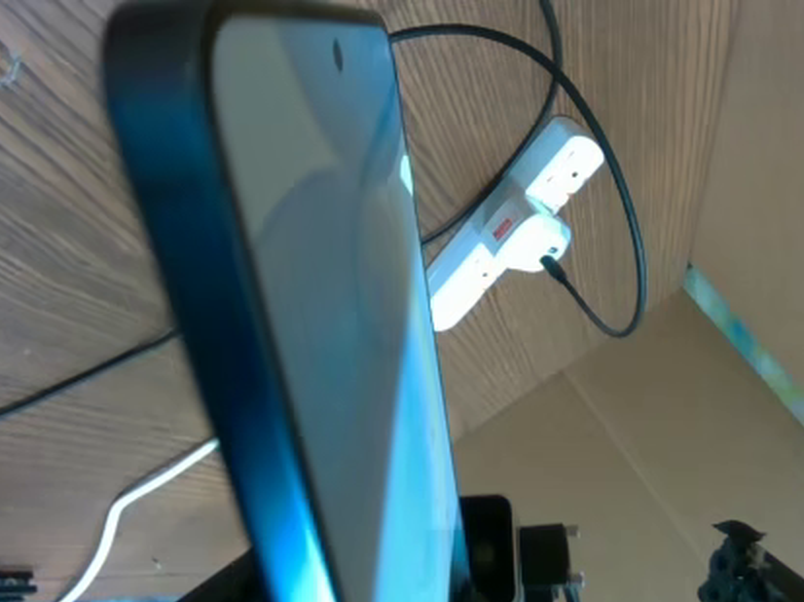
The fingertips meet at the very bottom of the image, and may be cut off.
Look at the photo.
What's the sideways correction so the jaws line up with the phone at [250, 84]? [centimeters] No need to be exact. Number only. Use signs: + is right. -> -2
